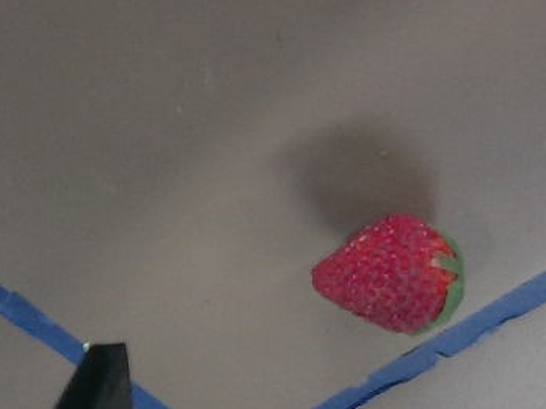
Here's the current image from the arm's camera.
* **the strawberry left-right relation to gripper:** right
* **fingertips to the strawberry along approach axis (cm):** 2.4
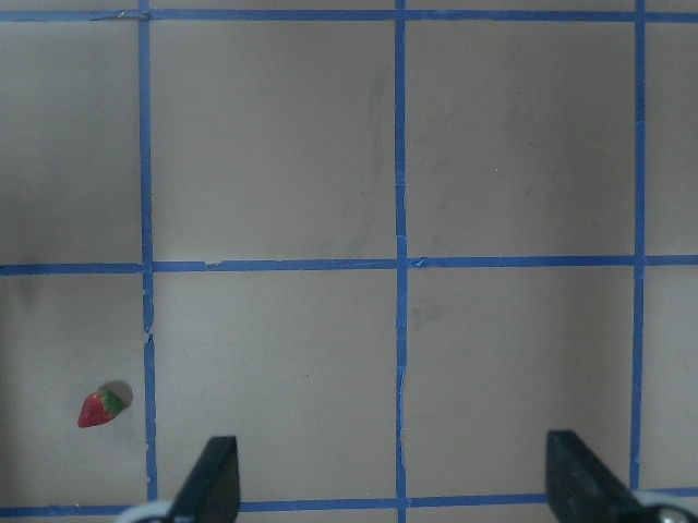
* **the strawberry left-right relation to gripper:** left
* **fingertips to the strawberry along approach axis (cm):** 29.6
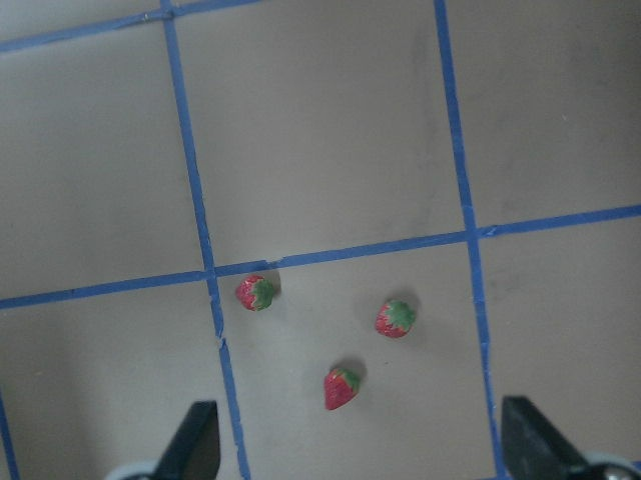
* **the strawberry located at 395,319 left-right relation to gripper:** right
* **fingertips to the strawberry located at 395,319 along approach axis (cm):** 23.9
